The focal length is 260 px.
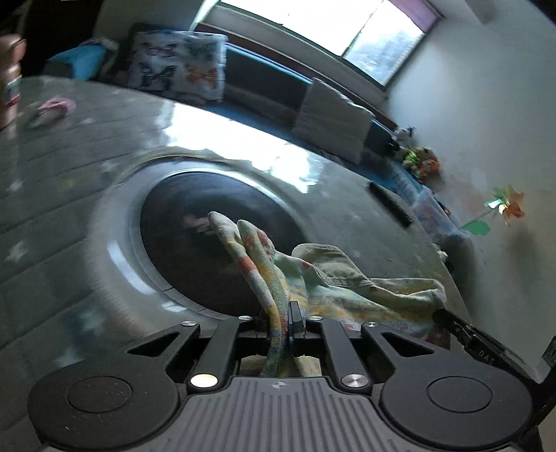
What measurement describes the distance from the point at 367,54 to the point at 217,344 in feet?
10.177

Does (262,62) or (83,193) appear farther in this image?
(262,62)

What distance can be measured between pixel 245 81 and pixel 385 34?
1857 mm

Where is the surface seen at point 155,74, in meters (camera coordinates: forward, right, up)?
(1.079, -0.695, 0.941)

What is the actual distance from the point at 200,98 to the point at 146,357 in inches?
62.55

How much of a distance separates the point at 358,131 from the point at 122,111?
1835 mm

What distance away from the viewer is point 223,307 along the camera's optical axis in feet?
0.787

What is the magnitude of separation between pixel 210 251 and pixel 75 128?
305mm

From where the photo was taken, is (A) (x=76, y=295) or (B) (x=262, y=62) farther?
(B) (x=262, y=62)

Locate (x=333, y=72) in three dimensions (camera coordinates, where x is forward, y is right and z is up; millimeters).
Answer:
(2167, 539, 1746)

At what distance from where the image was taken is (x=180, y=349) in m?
0.075

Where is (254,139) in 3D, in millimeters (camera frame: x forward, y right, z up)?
(522, -55, 224)

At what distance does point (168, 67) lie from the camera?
1.117m

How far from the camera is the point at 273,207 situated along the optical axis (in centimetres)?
39.0

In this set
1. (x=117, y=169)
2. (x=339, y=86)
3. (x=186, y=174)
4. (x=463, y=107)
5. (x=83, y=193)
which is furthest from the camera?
(x=339, y=86)

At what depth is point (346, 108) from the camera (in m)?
1.705

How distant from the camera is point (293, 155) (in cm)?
56.2

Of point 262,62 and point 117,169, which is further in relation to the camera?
point 262,62

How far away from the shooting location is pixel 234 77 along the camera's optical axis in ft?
4.876

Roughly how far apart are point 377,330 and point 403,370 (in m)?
0.030

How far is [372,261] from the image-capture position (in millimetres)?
429

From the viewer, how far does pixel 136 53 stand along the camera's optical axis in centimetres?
101.1

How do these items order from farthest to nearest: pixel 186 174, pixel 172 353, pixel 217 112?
pixel 217 112 > pixel 186 174 > pixel 172 353
